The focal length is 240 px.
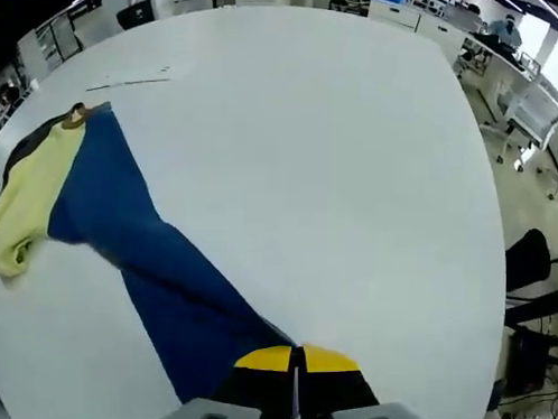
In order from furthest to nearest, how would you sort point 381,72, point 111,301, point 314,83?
point 381,72 > point 314,83 > point 111,301

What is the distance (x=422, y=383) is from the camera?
97mm

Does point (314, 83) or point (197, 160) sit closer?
point (197, 160)

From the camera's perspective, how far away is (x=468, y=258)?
0.140m

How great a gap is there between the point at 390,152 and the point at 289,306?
0.518ft

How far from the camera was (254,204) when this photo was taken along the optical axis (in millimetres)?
167

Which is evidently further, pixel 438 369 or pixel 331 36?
pixel 331 36

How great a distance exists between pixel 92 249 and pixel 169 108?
0.179 meters

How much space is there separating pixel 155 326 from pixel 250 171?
13.1 centimetres

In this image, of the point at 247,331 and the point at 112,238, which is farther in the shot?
the point at 112,238

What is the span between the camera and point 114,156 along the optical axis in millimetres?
203

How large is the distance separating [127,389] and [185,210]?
0.139 metres

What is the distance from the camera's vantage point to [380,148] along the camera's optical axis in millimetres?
197

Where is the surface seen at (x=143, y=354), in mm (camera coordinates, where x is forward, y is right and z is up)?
(113, -90, -90)

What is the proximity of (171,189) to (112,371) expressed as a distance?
0.147 metres

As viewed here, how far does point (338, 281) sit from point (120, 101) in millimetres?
381

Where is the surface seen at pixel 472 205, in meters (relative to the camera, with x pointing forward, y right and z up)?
(0.165, 0.176, 0.009)

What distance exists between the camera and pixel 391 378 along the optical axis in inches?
4.04

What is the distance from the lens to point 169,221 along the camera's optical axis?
163 mm

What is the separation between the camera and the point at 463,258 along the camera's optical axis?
0.140m

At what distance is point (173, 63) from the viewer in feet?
1.074

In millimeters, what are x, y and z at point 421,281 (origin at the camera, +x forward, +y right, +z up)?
(133, 96, -47)

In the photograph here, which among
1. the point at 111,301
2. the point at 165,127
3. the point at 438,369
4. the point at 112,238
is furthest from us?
the point at 165,127
